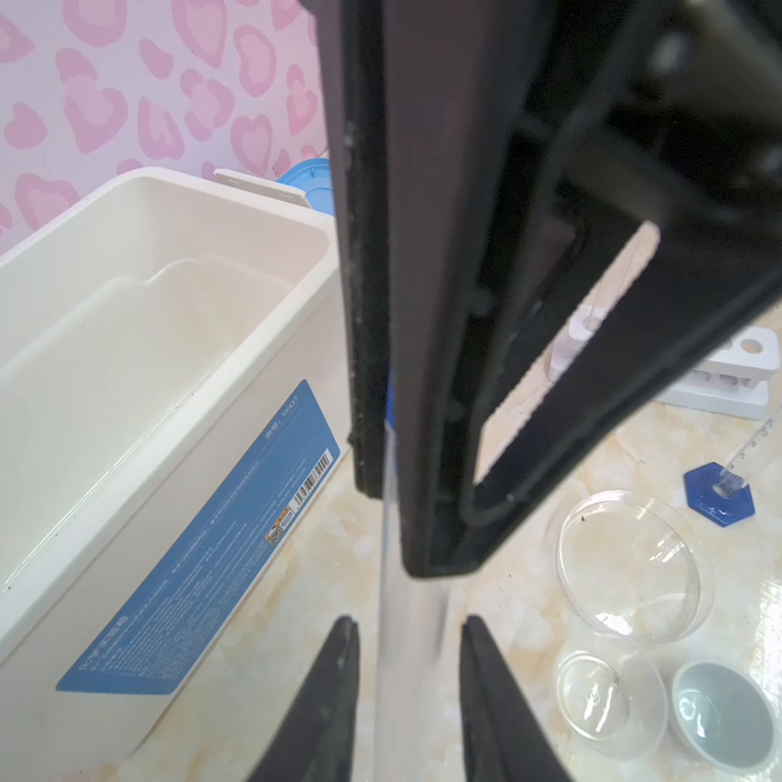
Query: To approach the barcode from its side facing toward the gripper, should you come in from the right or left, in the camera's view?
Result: right
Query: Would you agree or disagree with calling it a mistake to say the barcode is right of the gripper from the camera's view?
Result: agree
